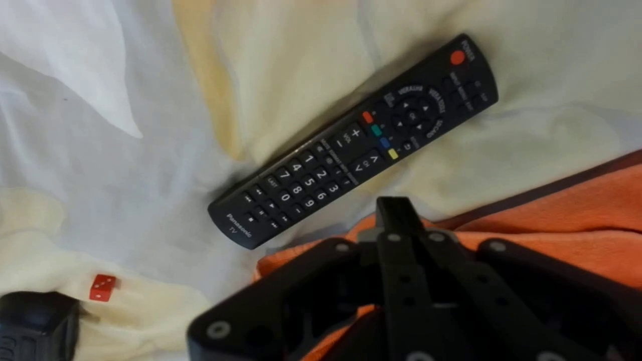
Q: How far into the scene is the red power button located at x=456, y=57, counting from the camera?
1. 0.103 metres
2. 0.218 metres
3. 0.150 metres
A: 2.
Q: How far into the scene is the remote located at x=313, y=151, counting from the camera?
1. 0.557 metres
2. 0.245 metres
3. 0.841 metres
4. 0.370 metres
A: 2.
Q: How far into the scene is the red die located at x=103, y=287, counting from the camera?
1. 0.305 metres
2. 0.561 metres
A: 1.
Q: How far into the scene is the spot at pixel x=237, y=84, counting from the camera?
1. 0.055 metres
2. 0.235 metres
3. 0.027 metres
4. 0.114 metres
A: 2.
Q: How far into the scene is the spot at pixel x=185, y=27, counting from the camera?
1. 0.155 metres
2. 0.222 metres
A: 2.
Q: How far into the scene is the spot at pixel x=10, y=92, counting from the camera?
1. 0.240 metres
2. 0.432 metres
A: 1.
